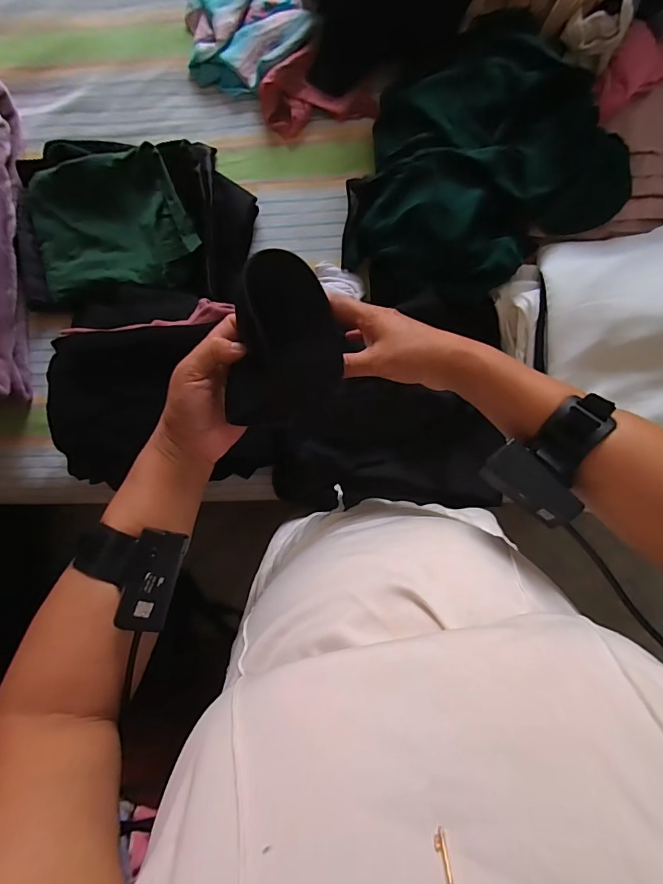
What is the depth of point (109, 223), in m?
0.637
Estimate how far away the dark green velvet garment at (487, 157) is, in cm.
60.2
